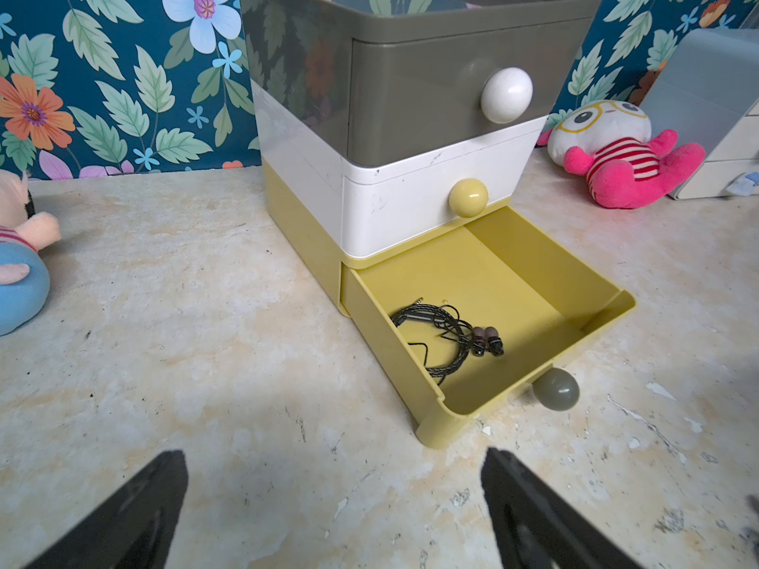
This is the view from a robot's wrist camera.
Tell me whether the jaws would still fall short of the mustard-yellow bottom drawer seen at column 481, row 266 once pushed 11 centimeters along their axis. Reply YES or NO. YES.
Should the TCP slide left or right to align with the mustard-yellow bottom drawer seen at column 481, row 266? Should be right.
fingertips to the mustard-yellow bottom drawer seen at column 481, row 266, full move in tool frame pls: Shift 15.6 centimeters to the right, 5.3 centimeters down and 26.0 centimeters forward.
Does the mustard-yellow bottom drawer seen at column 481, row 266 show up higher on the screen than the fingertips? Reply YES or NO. YES.
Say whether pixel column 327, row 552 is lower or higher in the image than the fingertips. Pixel column 327, row 552 is lower in the image.
